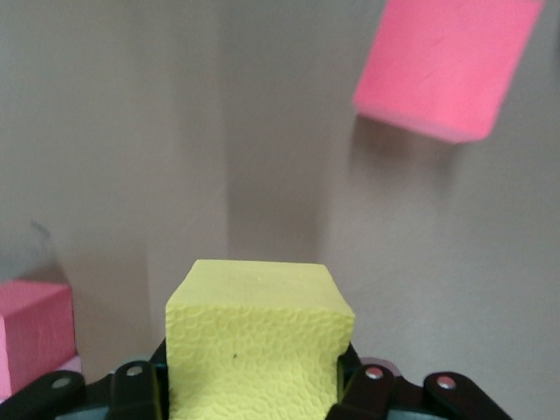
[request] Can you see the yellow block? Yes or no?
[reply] Yes
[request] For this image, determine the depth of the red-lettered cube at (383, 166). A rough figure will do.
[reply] I can't answer that: there isn't a red-lettered cube in the photo.
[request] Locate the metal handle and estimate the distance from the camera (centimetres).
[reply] There isn't a metal handle in this view.
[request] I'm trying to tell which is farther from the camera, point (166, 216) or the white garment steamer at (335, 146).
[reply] I can't see the white garment steamer here.
